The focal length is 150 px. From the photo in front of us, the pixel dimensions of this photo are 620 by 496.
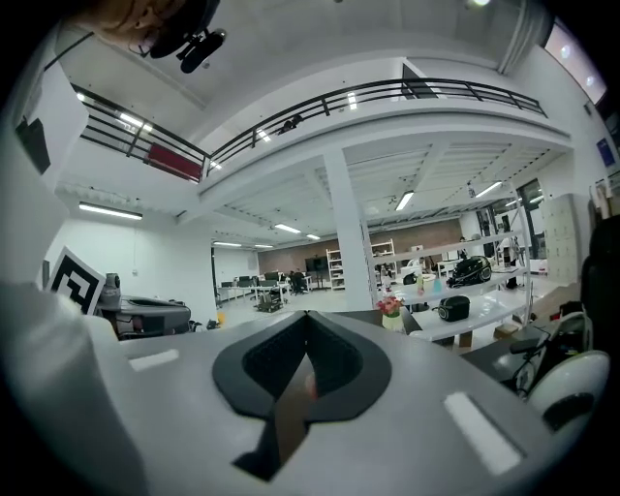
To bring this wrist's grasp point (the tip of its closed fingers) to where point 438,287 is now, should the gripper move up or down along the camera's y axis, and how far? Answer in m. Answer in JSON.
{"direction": "down", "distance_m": 0.355}

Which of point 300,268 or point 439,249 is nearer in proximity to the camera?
point 439,249

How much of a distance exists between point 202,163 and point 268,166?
1.96m

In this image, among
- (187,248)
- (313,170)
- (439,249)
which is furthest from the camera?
(187,248)

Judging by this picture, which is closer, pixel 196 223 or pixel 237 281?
pixel 196 223

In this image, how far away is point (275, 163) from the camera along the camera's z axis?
61.69 inches

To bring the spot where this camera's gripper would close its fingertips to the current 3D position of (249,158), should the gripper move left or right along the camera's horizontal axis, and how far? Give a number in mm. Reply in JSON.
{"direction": "left", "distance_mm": 747}

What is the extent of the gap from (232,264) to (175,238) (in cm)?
261.9

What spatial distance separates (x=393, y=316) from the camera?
0.68m

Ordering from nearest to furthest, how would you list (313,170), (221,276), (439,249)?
1. (439,249)
2. (313,170)
3. (221,276)

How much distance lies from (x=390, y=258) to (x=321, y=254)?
12.728 ft

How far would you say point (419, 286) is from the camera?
1.11 meters

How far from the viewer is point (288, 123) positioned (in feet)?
5.95

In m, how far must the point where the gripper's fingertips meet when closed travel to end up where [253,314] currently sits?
4.70

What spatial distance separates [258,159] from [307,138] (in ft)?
2.21

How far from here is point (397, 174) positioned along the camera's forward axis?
2.23 metres

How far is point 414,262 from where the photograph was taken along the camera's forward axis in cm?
426.2

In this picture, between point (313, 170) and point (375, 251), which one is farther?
point (375, 251)

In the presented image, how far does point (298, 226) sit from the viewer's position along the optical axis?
450.2 cm

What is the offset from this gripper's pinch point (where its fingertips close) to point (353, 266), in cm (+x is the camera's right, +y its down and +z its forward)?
(39.1, 15.1, 112.2)

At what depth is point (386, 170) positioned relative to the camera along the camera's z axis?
209.5 centimetres

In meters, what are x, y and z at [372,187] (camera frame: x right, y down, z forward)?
(1.253, -1.102, 2.648)

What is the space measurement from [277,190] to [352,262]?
190.3 centimetres

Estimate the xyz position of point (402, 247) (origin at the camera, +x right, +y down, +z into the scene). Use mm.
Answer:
(3325, 149, 4678)

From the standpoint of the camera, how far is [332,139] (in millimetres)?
1335

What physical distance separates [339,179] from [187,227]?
3.66m

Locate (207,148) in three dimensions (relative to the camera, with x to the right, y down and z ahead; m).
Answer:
(-3.863, -3.624, 4.356)
